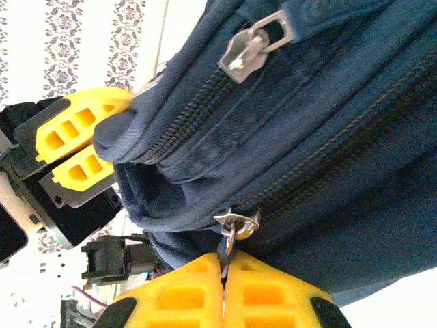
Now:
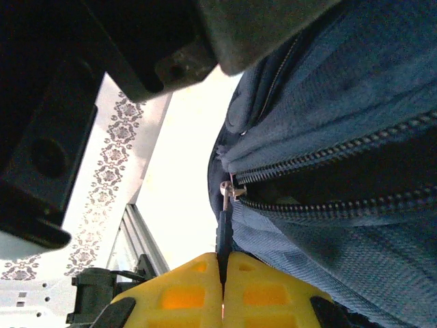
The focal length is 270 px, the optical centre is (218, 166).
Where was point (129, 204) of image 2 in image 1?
hidden
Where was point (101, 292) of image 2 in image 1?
[111, 254]
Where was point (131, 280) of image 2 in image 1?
[141, 242]
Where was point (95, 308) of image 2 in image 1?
[110, 267]
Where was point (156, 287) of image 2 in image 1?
on the gripper
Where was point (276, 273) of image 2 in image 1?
on the gripper
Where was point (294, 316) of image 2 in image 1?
on the gripper
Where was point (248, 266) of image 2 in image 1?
on the gripper
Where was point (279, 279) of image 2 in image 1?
on the gripper
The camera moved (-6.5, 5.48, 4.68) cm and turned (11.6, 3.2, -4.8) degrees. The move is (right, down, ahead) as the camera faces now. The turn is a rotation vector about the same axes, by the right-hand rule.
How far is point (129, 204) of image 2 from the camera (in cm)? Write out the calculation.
Same point in image 1: hidden, so can't triangulate
Depth ≈ 73.8 cm
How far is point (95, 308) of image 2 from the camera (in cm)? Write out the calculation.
Same point in image 1: (110, 267)
Lens distortion: small
Corrected for the turn = (110, 267) rotated by (-11.6, -3.2, 4.8) degrees = (68, 327)
Parallax in x = 68 - 95 = -27 px
Pixels from centre = 68 - 218 = -150 px
Depth = (focal length × move right - pixels from centre × move ahead) / parallax = (270 × (-6.5) - (-150) × 4.68) / (-27) = (-1755 - (-702)) / (-27) = -1053 / (-27) = 39.0 cm
